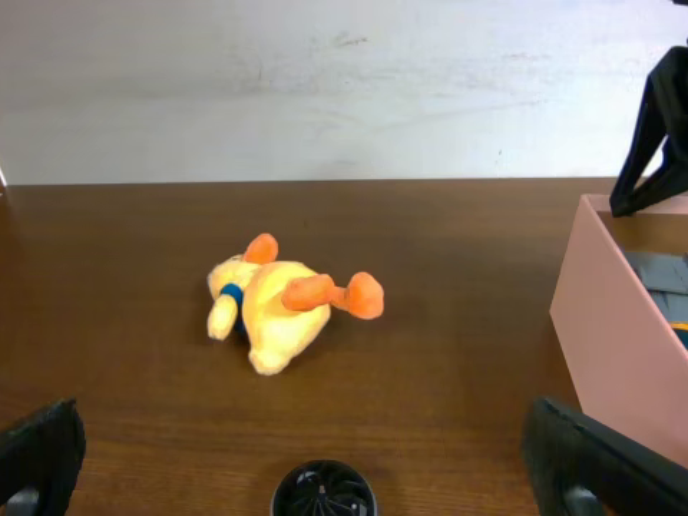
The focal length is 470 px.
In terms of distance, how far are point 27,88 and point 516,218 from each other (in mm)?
628

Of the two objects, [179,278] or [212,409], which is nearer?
[212,409]

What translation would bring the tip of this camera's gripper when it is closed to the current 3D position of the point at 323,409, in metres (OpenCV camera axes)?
(-0.005, 0.065, 0.208)

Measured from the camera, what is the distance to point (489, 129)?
1.892 feet

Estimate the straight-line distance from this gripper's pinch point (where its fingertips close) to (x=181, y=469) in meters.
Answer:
0.212

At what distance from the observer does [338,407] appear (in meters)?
0.304

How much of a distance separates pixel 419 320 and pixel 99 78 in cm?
49.8

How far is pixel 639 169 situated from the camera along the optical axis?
271 millimetres

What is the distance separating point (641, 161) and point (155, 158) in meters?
0.552

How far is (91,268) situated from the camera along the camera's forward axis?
1.488ft

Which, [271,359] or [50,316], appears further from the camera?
[50,316]

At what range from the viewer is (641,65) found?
1.746 ft

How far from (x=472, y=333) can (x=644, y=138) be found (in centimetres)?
17.1

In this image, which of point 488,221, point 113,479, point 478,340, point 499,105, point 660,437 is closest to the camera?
point 660,437

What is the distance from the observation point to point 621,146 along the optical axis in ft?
1.907

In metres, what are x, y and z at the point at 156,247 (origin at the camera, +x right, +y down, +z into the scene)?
(-0.202, -0.011, 0.487)

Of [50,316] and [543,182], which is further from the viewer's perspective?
[543,182]

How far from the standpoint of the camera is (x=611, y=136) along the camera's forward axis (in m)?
0.575

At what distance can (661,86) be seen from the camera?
23.9 centimetres

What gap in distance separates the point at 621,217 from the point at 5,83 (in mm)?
708

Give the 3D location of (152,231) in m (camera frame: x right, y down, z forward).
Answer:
(-0.219, -0.030, 0.516)

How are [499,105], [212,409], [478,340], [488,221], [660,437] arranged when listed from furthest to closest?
1. [499,105]
2. [488,221]
3. [478,340]
4. [212,409]
5. [660,437]

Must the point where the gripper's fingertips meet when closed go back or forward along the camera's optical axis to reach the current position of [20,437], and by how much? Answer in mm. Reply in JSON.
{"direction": "back", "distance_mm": 23}

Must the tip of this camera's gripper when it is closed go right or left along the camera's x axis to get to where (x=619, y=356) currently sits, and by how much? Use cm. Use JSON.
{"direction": "right", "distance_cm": 15.4}

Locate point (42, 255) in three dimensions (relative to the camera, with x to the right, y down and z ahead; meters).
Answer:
(-0.328, -0.002, 0.478)

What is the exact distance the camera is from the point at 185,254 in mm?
471

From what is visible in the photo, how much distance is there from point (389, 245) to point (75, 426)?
404 mm
